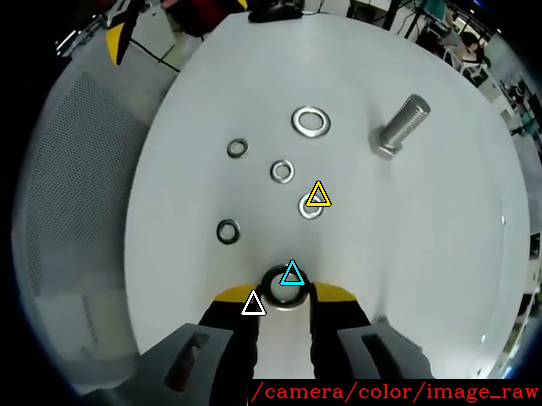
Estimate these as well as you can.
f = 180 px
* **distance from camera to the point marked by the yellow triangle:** 13 cm.
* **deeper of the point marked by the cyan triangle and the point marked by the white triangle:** The point marked by the cyan triangle.
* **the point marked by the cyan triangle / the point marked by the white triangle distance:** 5 cm.
